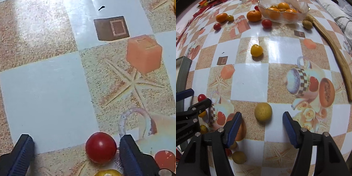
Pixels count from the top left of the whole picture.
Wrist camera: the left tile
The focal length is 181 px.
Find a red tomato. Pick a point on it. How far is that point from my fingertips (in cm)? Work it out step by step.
Where the fingertips would meet: pixel (75, 138), depth ≈ 13.1 cm
Red tomato: pixel (101, 148), depth ≈ 10.8 cm
Ahead = object depth - fingertip depth = 10.8 - 13.1 = -2.3 cm
Right of the fingertips ≈ 1.6 cm
Down from the fingertips ≈ 0.1 cm
Total distance = √(ahead² + right² + down²) = √((-2.3)² + 1.6² + 0.1²) = 2.8 cm
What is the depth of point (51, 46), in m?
0.133
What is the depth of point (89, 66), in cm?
13.0
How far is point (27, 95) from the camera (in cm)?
12.8
